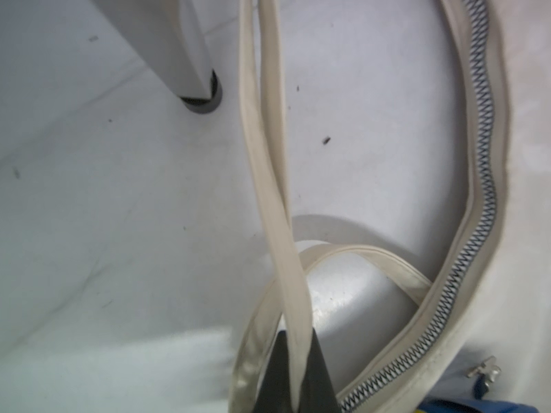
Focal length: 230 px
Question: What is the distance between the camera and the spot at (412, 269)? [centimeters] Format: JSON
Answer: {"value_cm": 10.1}

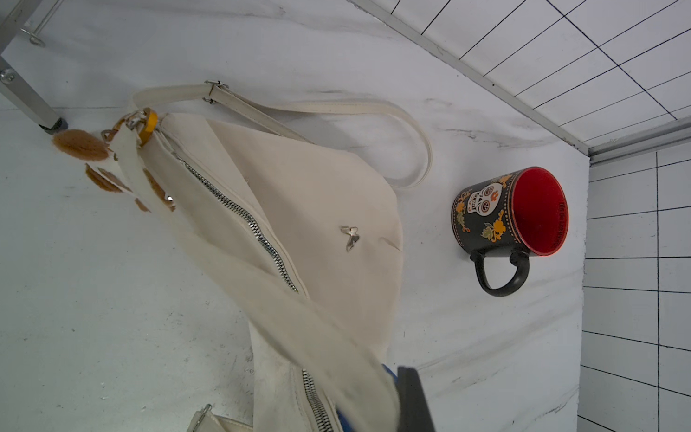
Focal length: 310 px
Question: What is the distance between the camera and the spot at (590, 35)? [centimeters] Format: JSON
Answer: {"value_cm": 38.0}

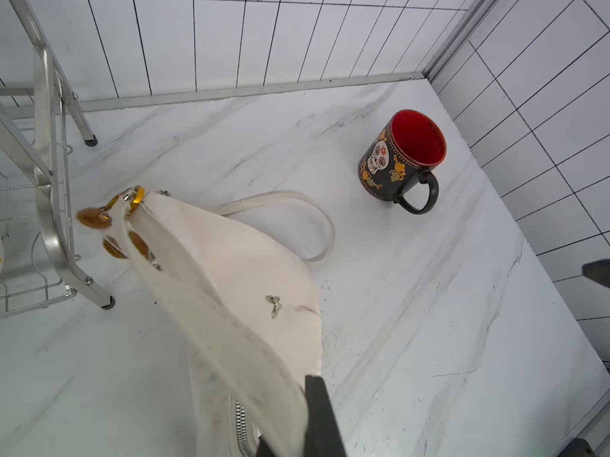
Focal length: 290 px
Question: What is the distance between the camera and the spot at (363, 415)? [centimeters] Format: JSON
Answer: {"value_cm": 40.2}

